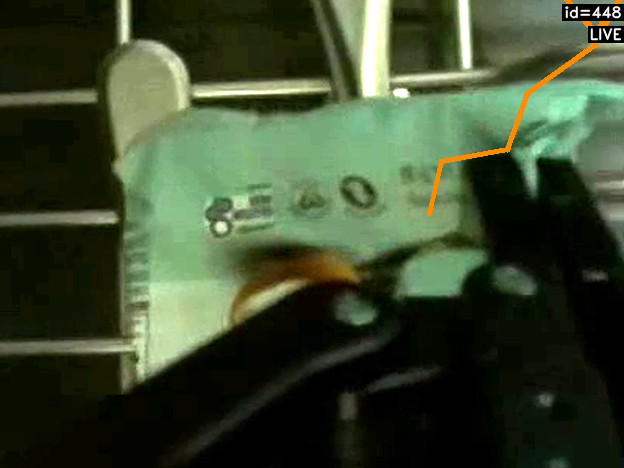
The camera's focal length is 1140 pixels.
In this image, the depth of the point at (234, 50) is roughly 285 mm.
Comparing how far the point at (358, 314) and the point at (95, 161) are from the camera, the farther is the point at (95, 161).
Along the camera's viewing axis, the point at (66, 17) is 287 mm out.
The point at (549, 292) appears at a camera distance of 128 mm.
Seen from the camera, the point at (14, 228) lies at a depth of 285 mm.
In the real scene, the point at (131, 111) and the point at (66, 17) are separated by 34 mm, point to point.
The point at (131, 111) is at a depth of 274 mm.
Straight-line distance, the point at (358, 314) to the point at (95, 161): 176 mm.
